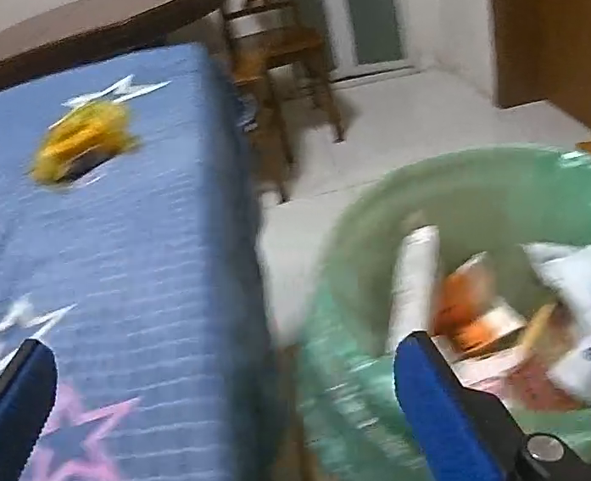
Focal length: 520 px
Depth ordering question: the point at column 590, row 47 in front of the point at column 441, row 251 relative to the camera? Yes or no?
no
Depth estimate for the point at column 72, row 443, please. (in centimetres)
approx. 17.8 centimeters
How far does the camera sit from the point at column 337, row 204 in centimetres?
approx. 143.2 centimeters
Depth to the point at column 365, row 472, please. (in centimetres)
approx. 18.7 centimeters
How far away from the viewer does the point at column 451, row 89 sit in centimetres?
approx. 196.9 centimeters
Report the point-to-point distance between the point at column 337, row 204 and the point at column 72, row 443. (in centimetres)
approx. 128.2 centimeters
